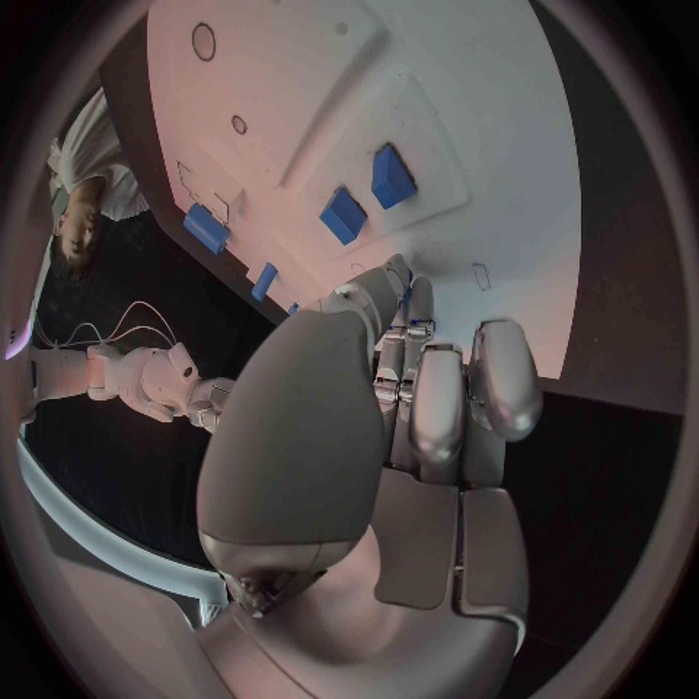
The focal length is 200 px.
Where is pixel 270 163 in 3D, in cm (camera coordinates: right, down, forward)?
(-5.4, -9.7, 10.1)

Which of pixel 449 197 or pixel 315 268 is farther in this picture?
pixel 315 268

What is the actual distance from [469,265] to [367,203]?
0.230ft

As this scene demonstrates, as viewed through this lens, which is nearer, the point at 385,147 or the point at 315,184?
the point at 385,147

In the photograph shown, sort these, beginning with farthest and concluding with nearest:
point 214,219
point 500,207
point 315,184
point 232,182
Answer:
point 214,219 > point 232,182 > point 315,184 > point 500,207

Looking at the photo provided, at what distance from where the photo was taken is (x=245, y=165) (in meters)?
0.116

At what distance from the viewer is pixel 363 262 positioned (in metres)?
0.158

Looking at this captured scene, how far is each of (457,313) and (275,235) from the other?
18.4cm

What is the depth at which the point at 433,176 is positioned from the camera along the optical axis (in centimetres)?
7.3

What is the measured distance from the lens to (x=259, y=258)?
0.745 ft

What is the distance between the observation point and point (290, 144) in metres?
0.085

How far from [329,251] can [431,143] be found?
0.106m

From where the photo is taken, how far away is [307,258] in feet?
0.633

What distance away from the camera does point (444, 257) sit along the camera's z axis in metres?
0.113

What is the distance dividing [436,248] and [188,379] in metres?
0.369

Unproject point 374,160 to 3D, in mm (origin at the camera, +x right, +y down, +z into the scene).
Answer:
(10, -70, 75)

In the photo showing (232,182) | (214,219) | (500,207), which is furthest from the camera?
(214,219)

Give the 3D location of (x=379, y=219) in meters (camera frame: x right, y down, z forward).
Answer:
(0.016, -0.062, 0.107)

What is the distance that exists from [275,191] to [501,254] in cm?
16.2

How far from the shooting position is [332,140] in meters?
0.080

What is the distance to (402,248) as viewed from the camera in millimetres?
125

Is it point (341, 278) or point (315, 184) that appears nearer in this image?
point (315, 184)

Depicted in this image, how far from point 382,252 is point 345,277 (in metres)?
0.058
